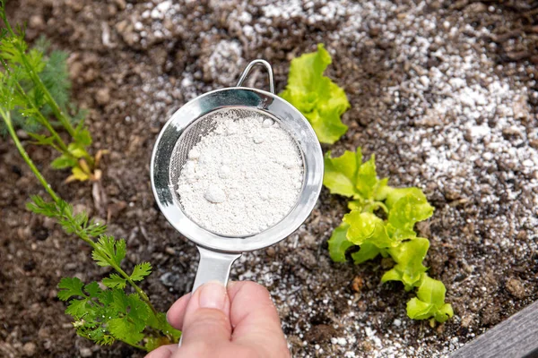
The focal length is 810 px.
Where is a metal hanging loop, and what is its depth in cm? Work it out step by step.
Location: (250, 68)
Edges: (243, 72), (272, 75)
Apparent size = sqrt((272 - 243)^2 + (75 - 72)^2) = 29 px
Actual size ≈ 1.5 cm
Depth = focal length * actual size / apparent size = 810 * 1.5 / 29 = 41.9 cm
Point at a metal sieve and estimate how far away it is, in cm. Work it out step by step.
Location: (199, 128)
Edges: (194, 289), (260, 60)
Apparent size = sqrt((260 - 194)^2 + (289 - 60)^2) = 238 px
Actual size ≈ 12.9 cm
Depth = focal length * actual size / apparent size = 810 * 12.9 / 238 = 43.9 cm
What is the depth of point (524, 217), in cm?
47.1
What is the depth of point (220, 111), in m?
0.447
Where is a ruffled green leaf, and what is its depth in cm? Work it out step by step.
Location: (316, 95)
Edges: (302, 55), (334, 140)
Apparent size = sqrt((334 - 302)^2 + (140 - 55)^2) = 91 px
Actual size ≈ 5.5 cm
Depth = focal length * actual size / apparent size = 810 * 5.5 / 91 = 49.0 cm
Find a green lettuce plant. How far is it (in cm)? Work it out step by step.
Location: (385, 230)
Edges: (329, 151), (444, 321)
Apparent size = sqrt((444 - 329)^2 + (321 - 151)^2) = 205 px
Actual size ≈ 11.4 cm
Depth = focal length * actual size / apparent size = 810 * 11.4 / 205 = 45.0 cm
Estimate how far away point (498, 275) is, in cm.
46.1
